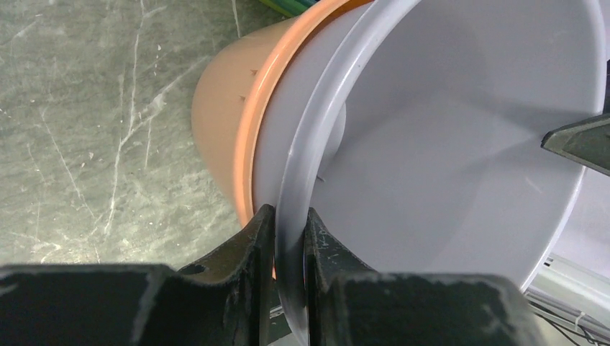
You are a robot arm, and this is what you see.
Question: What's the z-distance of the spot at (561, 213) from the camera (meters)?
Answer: 0.235

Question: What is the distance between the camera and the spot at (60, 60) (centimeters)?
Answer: 31.7

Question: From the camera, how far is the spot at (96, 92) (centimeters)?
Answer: 33.6

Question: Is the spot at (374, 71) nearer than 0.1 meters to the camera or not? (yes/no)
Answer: no

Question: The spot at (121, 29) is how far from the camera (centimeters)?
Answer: 34.0

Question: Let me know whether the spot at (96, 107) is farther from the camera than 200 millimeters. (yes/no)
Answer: yes

